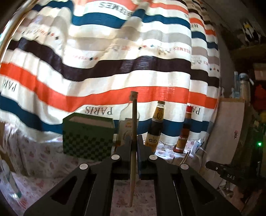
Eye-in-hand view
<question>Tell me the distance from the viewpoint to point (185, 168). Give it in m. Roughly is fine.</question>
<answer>0.06</answer>
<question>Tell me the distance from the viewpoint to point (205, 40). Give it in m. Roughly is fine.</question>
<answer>0.39</answer>
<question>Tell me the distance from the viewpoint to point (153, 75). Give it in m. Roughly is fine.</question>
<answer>0.39</answer>
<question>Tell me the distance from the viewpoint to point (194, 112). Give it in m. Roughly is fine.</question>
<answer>0.46</answer>
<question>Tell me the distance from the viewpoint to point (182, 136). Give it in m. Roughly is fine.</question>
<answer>0.46</answer>
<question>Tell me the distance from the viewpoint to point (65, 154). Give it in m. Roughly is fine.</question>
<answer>0.29</answer>
